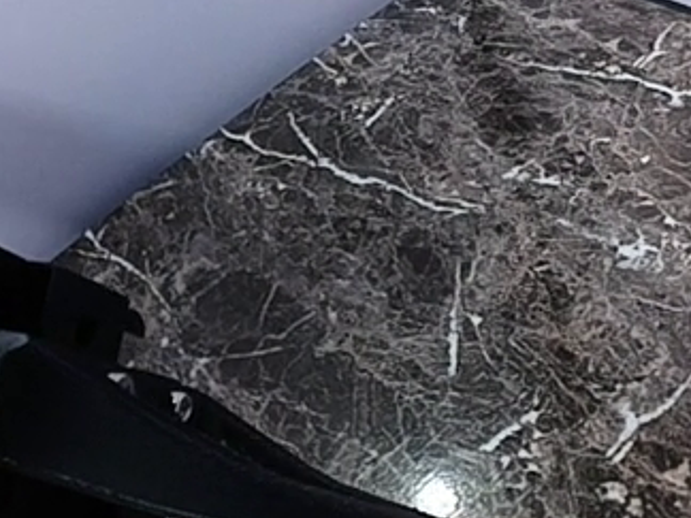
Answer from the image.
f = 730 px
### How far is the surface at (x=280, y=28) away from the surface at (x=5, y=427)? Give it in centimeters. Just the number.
67.8

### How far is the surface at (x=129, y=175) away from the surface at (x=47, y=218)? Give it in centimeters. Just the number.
9.0

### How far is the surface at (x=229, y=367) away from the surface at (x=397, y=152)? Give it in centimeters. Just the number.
21.8

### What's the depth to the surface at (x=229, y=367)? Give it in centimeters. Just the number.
49.8

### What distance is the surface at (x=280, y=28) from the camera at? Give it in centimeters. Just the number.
72.6

